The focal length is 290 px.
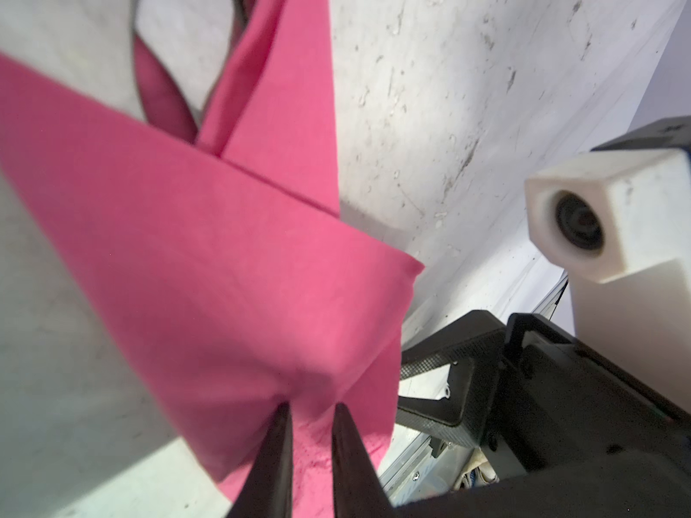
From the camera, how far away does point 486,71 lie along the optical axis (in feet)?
0.406

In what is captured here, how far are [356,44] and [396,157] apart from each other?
0.037 metres

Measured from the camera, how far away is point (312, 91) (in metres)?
0.066

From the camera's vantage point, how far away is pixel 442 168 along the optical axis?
0.423 feet

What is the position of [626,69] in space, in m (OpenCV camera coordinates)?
(0.240, -0.154, 0.279)

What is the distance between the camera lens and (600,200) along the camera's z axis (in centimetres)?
8.4

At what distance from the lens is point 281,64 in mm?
60

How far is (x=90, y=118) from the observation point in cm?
4.3

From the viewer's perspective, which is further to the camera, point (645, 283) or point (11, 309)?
point (645, 283)

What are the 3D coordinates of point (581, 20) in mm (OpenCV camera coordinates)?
(126, -120, 170)

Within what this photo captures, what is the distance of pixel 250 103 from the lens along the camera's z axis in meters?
0.058

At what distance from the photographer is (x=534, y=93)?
164 mm

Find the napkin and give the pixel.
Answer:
(200,246)

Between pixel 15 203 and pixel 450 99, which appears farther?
pixel 450 99

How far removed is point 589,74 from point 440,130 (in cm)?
17.5

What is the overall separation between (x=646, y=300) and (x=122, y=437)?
15.6 cm

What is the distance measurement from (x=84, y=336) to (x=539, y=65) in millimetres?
210
